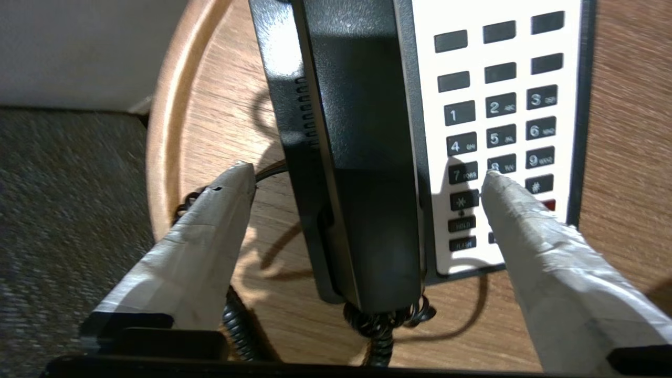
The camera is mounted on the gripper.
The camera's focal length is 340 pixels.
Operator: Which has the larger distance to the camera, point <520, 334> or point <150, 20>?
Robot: point <150, 20>
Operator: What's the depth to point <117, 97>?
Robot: 54.6 cm
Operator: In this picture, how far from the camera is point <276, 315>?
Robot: 24.0 cm
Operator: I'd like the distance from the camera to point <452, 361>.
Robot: 26.0 cm
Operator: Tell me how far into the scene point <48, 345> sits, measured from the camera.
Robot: 29.0 cm
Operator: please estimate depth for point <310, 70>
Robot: 13.0 cm
